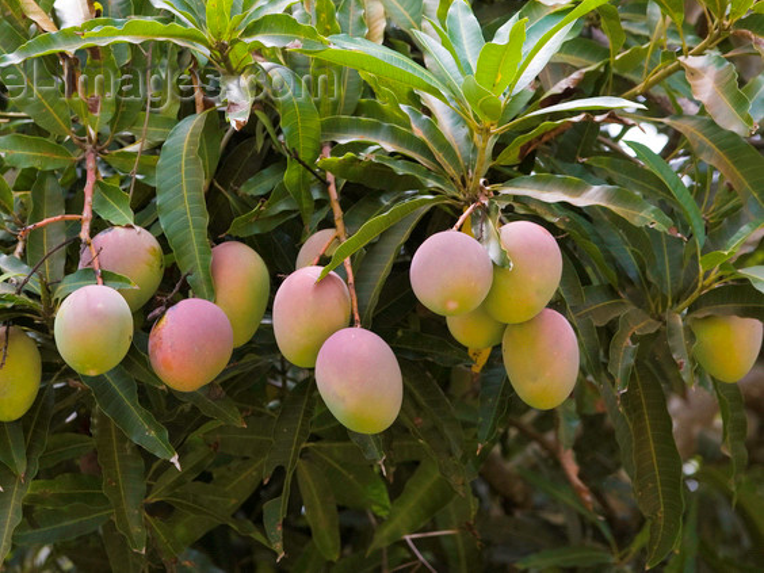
| the green leaf located at (106, 37) range from camera (meters) | 1.6 |
| estimated 3D distance, the green leaf located at (106, 37) to the red blushed mango located at (359, 379) (meters) | 0.4 |
| the drooping leaf located at (186, 201) camera range (meters) | 1.6 |
